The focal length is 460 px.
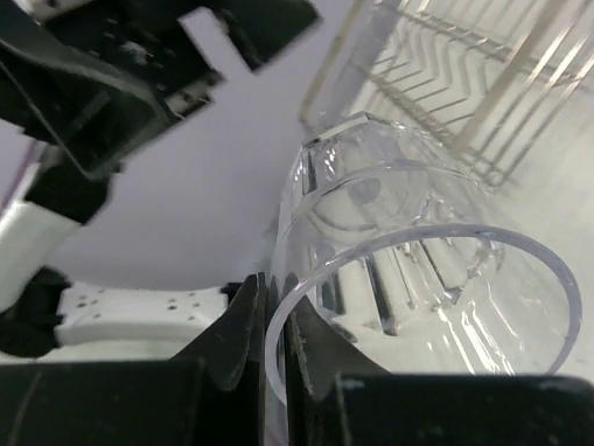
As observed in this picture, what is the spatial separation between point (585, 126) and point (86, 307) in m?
0.50

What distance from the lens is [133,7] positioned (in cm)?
24.5

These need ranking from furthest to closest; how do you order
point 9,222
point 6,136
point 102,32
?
point 6,136
point 9,222
point 102,32

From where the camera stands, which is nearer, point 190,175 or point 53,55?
point 53,55

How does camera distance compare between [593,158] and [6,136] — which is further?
[6,136]

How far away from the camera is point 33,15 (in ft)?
0.75

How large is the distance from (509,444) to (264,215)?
852mm

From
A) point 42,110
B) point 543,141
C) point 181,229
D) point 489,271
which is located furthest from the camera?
point 181,229

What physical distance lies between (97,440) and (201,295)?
1.840 ft

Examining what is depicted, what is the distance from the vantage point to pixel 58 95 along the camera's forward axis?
0.23m

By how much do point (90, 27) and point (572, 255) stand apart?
37.8cm

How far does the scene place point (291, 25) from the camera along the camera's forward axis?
0.22m

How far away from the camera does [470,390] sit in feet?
0.11

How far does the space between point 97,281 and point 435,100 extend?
689mm

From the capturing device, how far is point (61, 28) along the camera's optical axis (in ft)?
0.78

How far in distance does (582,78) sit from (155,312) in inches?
18.90

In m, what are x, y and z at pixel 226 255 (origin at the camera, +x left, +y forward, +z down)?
(0.140, 0.913, 0.063)

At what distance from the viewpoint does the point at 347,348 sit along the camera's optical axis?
0.287ft

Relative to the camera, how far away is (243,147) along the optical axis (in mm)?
784

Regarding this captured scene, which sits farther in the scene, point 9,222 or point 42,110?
point 9,222

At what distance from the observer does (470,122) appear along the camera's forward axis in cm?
50.0

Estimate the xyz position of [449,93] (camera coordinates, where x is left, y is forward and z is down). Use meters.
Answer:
(-0.179, 0.540, -0.152)

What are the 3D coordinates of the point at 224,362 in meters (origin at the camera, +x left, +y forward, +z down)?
(0.012, 0.079, 0.024)
